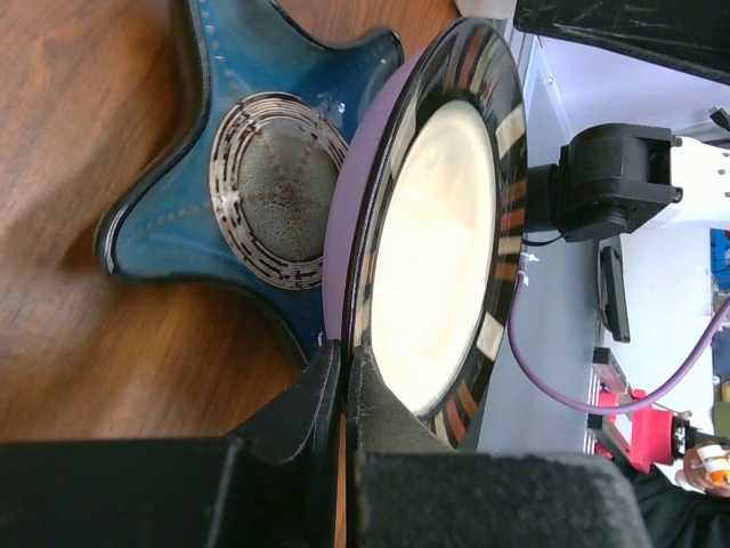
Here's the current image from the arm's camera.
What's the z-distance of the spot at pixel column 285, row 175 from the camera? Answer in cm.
approx. 23.5cm
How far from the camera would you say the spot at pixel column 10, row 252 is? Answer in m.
approx. 0.149m
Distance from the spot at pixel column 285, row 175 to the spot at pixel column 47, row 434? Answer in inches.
approx. 6.0in
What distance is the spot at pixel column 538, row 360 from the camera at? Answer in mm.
approx. 556mm
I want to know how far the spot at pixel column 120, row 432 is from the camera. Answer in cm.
approx. 17.5cm
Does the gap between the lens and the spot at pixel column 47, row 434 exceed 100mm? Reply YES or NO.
YES
